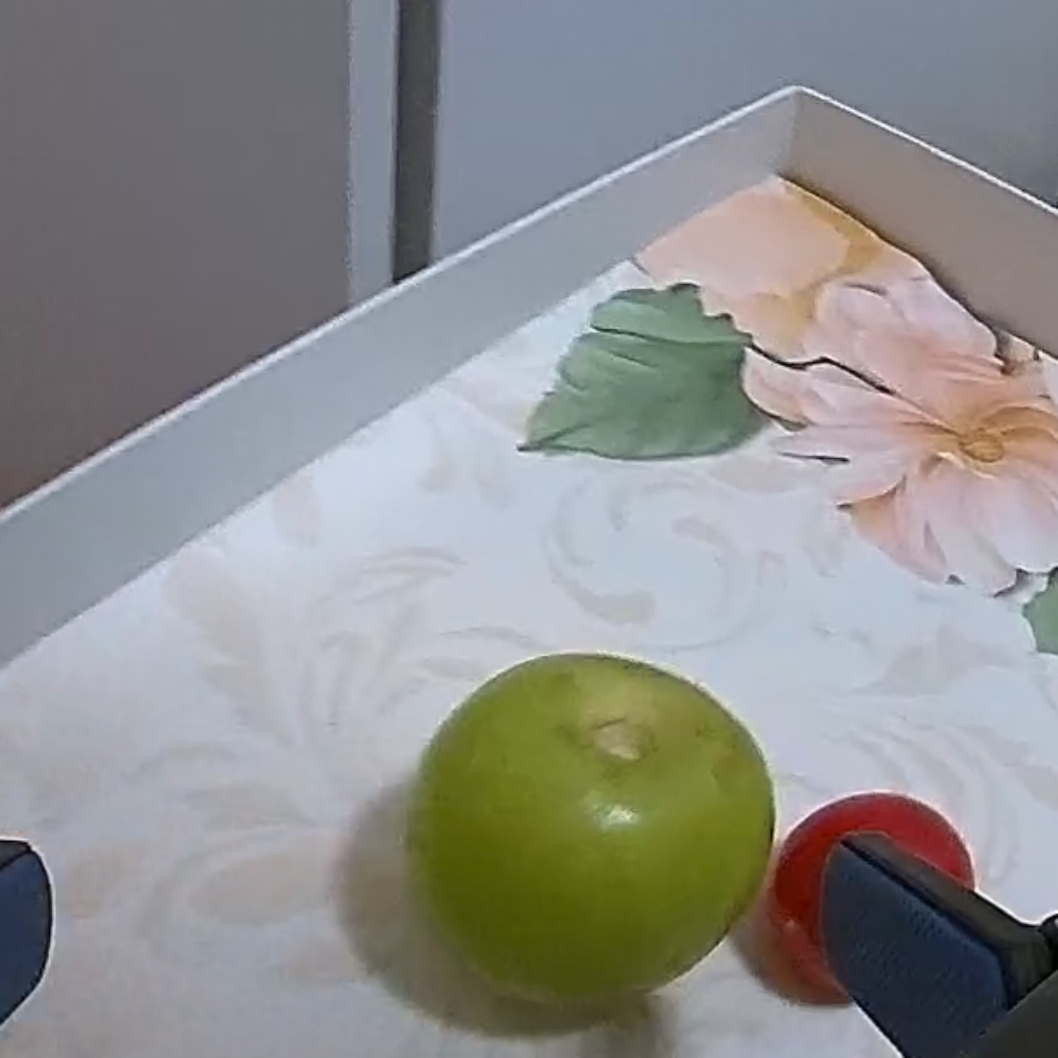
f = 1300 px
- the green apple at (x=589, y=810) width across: 5.0cm
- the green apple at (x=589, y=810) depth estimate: 16.5cm
